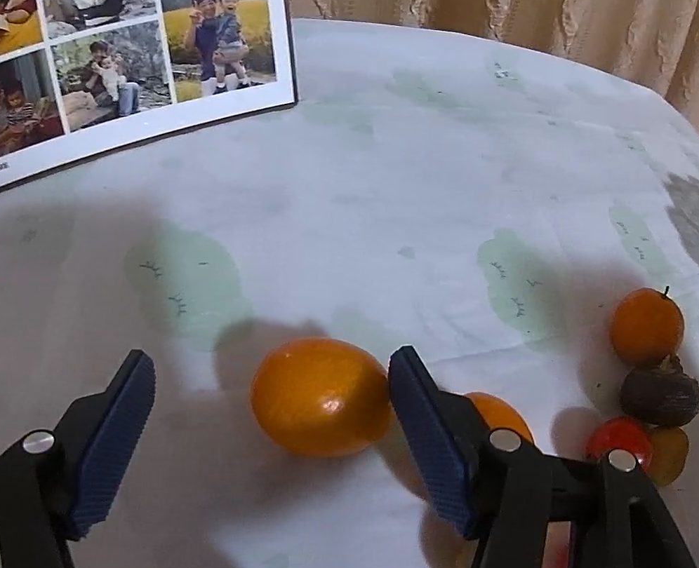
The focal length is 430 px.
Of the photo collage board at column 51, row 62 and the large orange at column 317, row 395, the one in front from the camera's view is the large orange.
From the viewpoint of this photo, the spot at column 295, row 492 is 13 centimeters away.
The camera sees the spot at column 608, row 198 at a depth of 26 centimeters.
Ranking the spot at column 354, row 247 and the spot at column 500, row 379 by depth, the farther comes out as the spot at column 354, row 247.
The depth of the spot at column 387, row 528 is 12 centimeters.
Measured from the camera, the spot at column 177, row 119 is 22 centimeters away.
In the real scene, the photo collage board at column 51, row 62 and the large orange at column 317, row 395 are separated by 21 centimeters, point to point.
